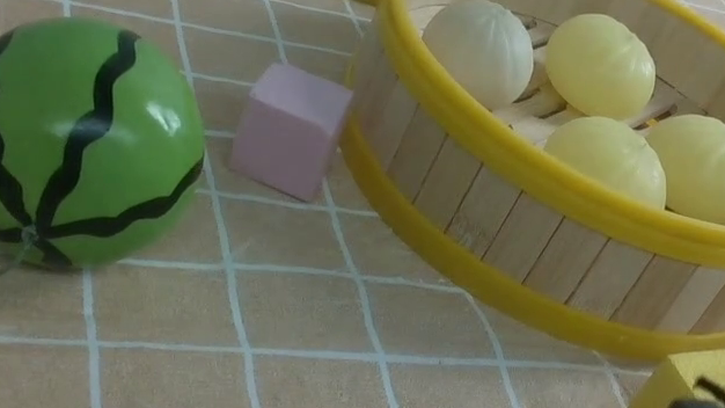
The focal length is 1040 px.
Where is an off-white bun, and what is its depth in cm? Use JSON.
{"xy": [480, 51], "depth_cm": 43.7}
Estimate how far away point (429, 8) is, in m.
0.491
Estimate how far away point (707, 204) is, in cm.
44.1
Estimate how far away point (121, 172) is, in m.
0.296
